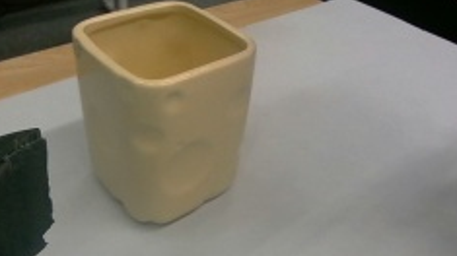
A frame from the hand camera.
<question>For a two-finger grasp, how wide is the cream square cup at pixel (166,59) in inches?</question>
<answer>Approximately 4.0 inches</answer>
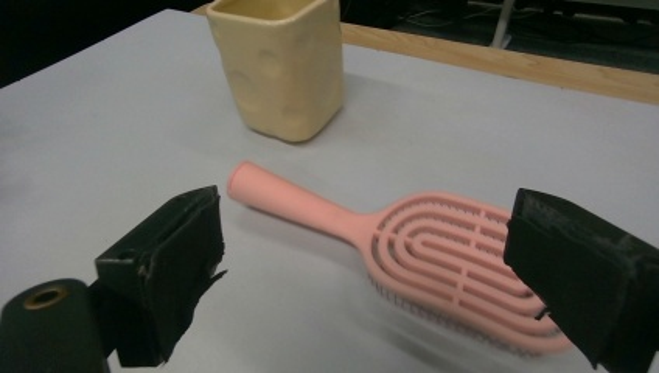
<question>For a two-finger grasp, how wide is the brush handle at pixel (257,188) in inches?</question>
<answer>Approximately 0.9 inches</answer>
